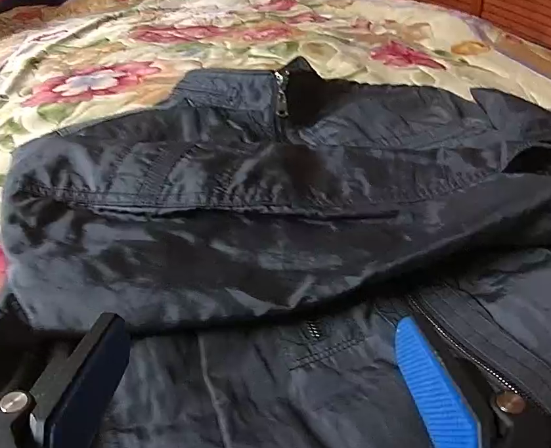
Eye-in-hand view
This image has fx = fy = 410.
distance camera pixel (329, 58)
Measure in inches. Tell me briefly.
Looks like 24.1 inches.
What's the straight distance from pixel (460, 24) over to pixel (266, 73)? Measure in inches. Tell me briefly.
24.1 inches
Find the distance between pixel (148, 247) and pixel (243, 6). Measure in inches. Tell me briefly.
About 41.9 inches, straight-line.
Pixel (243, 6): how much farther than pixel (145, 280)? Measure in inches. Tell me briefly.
Around 34.1 inches deeper.
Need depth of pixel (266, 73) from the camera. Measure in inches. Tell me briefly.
Close to 15.4 inches.
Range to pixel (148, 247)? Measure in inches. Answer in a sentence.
I'd say 9.0 inches.
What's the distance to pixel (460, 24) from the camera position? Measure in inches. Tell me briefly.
29.2 inches.
